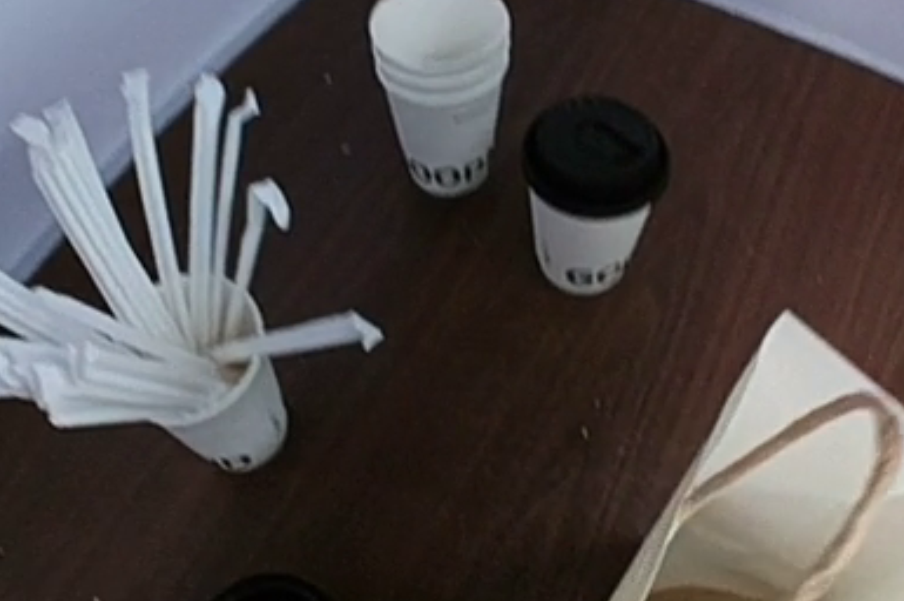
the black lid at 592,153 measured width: 3 in
